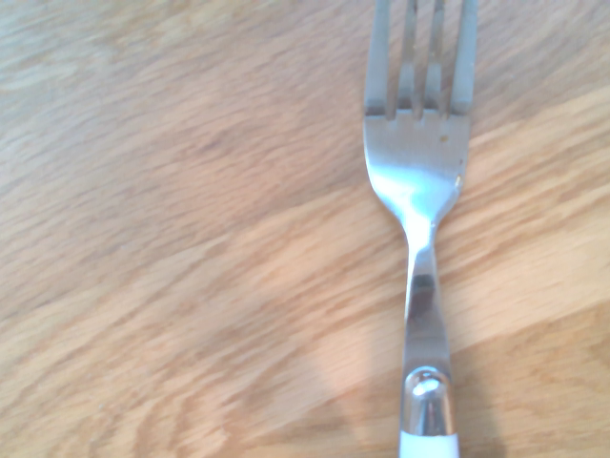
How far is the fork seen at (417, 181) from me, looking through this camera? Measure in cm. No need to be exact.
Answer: 14 cm
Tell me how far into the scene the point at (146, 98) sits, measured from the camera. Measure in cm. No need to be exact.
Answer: 15 cm
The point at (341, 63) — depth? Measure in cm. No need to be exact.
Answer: 15 cm
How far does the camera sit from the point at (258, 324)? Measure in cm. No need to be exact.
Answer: 14 cm
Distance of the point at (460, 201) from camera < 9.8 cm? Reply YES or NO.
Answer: NO
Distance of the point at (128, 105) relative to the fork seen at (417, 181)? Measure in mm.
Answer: 74 mm
